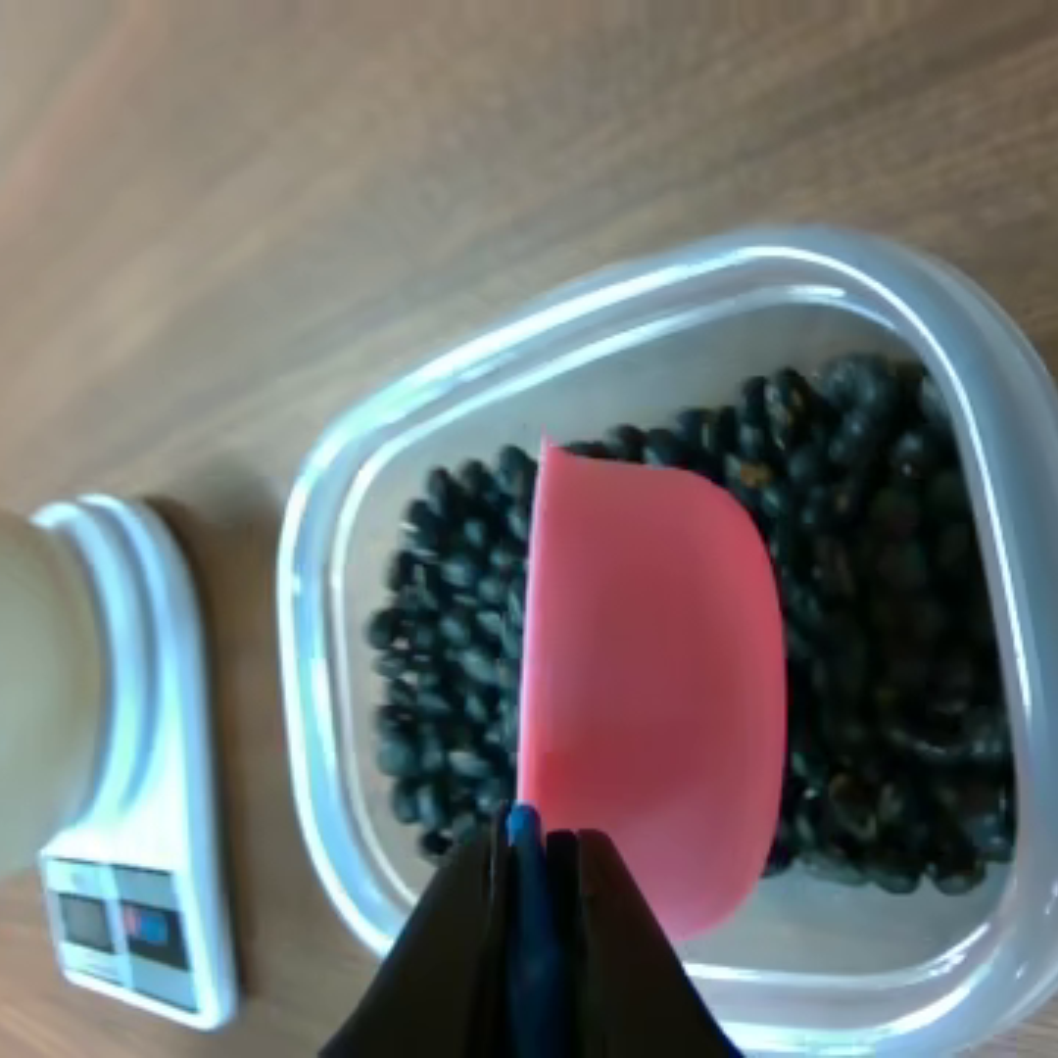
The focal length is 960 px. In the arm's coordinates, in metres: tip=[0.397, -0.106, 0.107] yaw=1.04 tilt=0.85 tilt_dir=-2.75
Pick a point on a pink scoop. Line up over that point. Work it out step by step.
Pink scoop: pixel (633, 677)
Going straight down, the gripper lands at: (716, 813)
Offset right in the picture ≈ -0.008 m
Offset up in the picture ≈ 0.017 m
Picture right, in the arm's axes = (cos(yaw), sin(yaw)) = (cos(1.04), sin(1.04)) = (0.506, 0.862)
Picture up, in the arm's axes = (-sin(yaw), cos(yaw)) = (-0.862, 0.506)
Move = offset right · picture right + offset up · picture up = -0.008 · (0.506, 0.862) + 0.017 · (-0.862, 0.506) = (-0.019, 0.002) m
New position = tip + move = (0.397, -0.106) + (-0.019, 0.002) = (0.378, -0.104) m
Length of the move = √((-0.019)² + 0.002²) = 0.019 m
Lined up already (within 0.02 m)? 0.019 < 0.02, so yes
